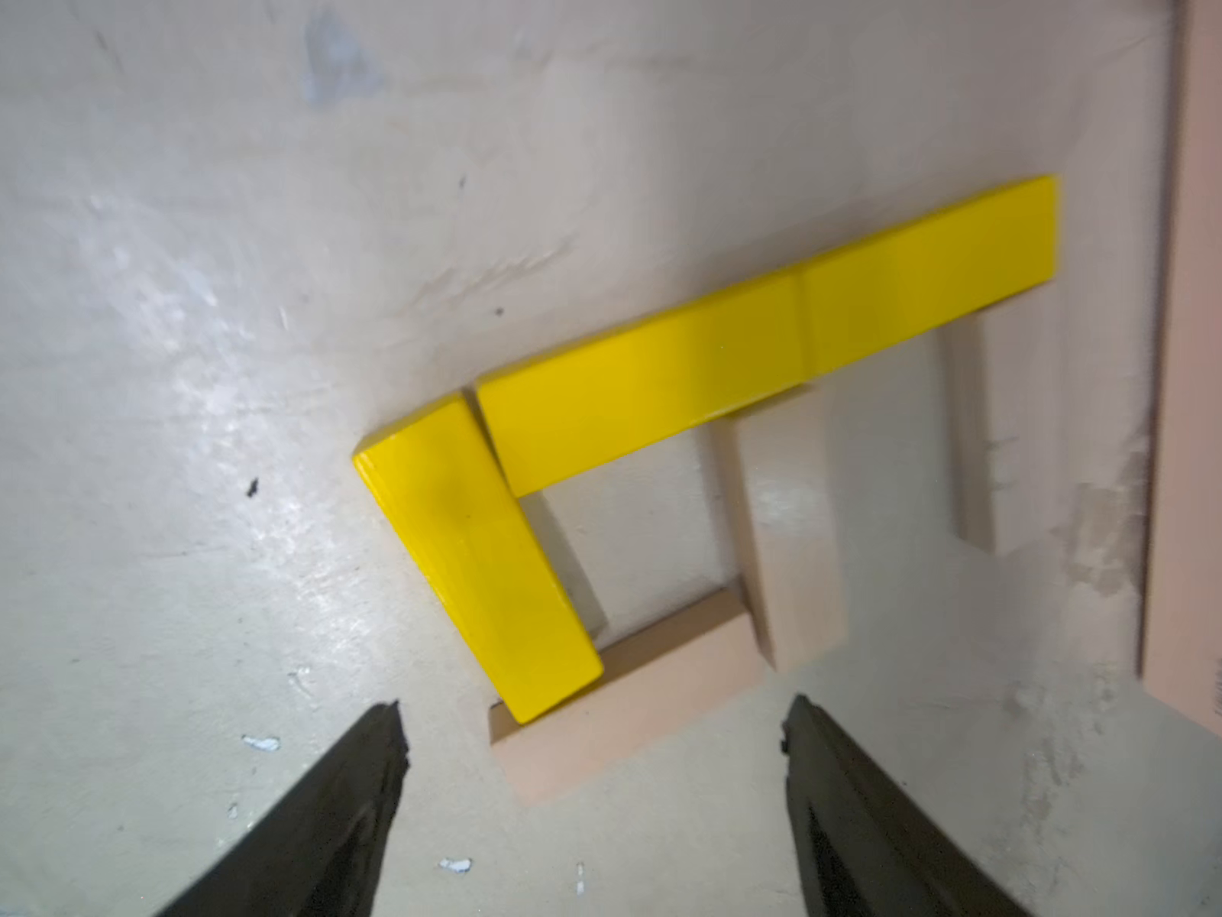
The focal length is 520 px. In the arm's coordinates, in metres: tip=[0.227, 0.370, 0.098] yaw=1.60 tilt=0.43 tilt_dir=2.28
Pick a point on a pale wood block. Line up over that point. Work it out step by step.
Pale wood block: at (688, 663)
Where the gripper would land: (534, 607)
Error right in the image ≈ 0.050 m
Error up in the image ≈ -0.026 m
Image right, in the arm's axes = (cos(yaw), sin(yaw)) = (cos(1.60), sin(1.60)) = (-0.029, 1.000)
Image up, in the arm's axes = (-sin(yaw), cos(yaw)) = (-1.000, -0.029)
Move = error right × image right + error up × image up = 0.050 × (-0.029, 1.000) + (-0.026) × (-1.000, -0.029) = (0.025, 0.051) m
Goal = tip + move = (0.227, 0.370) + (0.025, 0.051) = (0.252, 0.421) m
Distance to move = √(0.025² + 0.051²) = 0.057 m
Lined up before moving (within 0.02 m)? 0.057 ≥ 0.02, so no
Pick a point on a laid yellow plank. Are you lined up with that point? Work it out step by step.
Laid yellow plank: at (902, 281)
Where the gripper would land: (534, 607)
Error right in the image ≈ 0.108 m
Error up in the image ≈ 0.085 m
Image right, in the arm's axes = (cos(yaw), sin(yaw)) = (cos(1.60), sin(1.60)) = (-0.029, 1.000)
Image up, in the arm's axes = (-sin(yaw), cos(yaw)) = (-1.000, -0.029)
Move = error right × image right + error up × image up = 0.108 × (-0.029, 1.000) + 0.085 × (-1.000, -0.029) = (-0.088, 0.106) m
Goal = tip + move = (0.227, 0.370) + (-0.088, 0.106) = (0.139, 0.476) m
Distance to move = √((-0.088)² + 0.106²) = 0.138 m
Lined up (within 0.02 m)? 0.138 ≥ 0.02, so no
